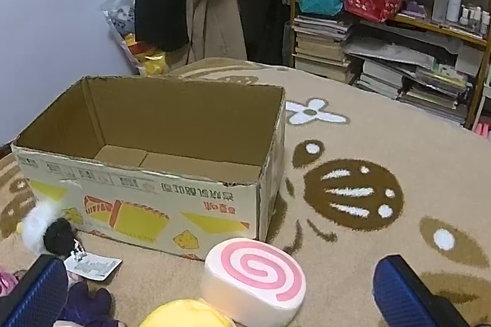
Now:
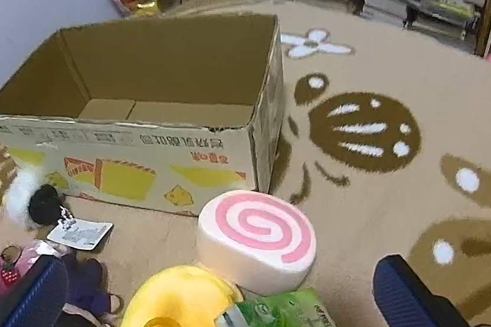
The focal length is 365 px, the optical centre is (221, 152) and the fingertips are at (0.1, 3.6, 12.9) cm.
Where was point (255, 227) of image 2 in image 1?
[254, 269]
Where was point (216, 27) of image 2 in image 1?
[229, 93]
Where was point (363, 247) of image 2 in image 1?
[346, 295]
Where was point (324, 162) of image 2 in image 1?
[315, 220]
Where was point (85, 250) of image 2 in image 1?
[95, 280]
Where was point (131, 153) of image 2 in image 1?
[150, 198]
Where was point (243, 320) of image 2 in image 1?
out of view
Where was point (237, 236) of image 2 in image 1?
[239, 276]
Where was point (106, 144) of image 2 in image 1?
[128, 188]
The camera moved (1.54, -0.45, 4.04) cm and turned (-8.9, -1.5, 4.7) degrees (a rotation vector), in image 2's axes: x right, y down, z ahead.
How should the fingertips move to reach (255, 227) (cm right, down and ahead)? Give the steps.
Match in image 1: (254, 269)
Lens distortion: too large to triangulate
Depth by eye ≈ 23.3 cm
Right of the camera = (x - centre x) · depth / focal length = (255 - 221) · 23.3 / 365 = 2.2 cm
Down from the camera = (y - centre y) · depth / focal length = (227 - 152) · 23.3 / 365 = 4.8 cm
Offset = (right, down, depth) - fingertips = (2.2, 4.8, 23.3) - (0.1, 3.6, 12.9) = (2.1, 1.2, 10.4) cm
Is that point where the fingertips would close? no
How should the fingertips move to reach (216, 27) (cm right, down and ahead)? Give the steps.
Match in image 1: (229, 93)
Lens distortion: small
Without the rotation = (229, 93) rotated by (8.9, 1.5, -4.7) degrees = (232, 32)
Shift in x = 232 - 216 = 16 px
Pixels from centre = 232 - 221 = 11 px
Depth = (focal length · move right - pixels from centre · move ahead) / shift = (365 · 1.54 - 11 · 4.04) / 16 = (562.1 - 44.44) / 16 = 517.66 / 16 = 32.4 cm
Right of the camera ≈ -0.5 cm
Down from the camera ≈ -11.7 cm
Offset = (right, down, depth) - fingertips = (-0.5, -11.7, 32.4) - (0.1, 3.6, 12.9) = (-0.6, -15.3, 19.5) cm
Is that point where the fingertips would close? no
